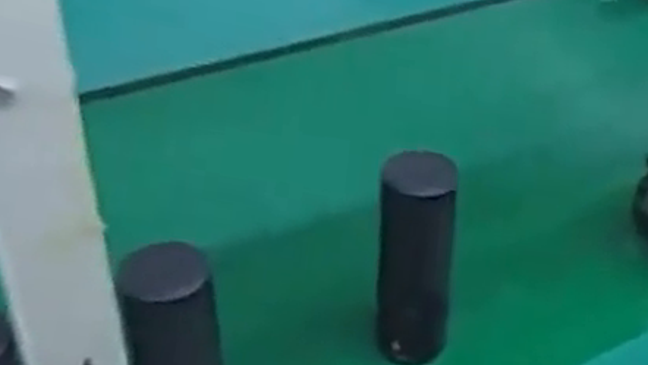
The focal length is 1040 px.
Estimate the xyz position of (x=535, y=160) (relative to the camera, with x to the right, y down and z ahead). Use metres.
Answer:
(0.221, -0.023, 1.062)

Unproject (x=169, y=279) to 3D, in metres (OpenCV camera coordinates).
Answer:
(-0.090, 0.058, 0.645)

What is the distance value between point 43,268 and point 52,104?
73 millimetres

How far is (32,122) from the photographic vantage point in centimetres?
38.9

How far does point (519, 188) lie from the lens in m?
1.044

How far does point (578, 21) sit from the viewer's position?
117.0 cm

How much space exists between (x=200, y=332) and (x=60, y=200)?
10.88 inches

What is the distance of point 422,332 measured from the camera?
76.7 centimetres

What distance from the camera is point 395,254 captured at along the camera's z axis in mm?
741

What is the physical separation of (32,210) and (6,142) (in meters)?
0.032

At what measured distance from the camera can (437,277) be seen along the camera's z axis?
2.448ft

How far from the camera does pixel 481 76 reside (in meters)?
1.155

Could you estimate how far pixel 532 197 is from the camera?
1034mm

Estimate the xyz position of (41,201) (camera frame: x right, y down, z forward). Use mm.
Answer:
(-102, 7, 407)

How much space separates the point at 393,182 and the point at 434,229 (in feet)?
0.145

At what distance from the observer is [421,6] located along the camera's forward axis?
130.2 centimetres
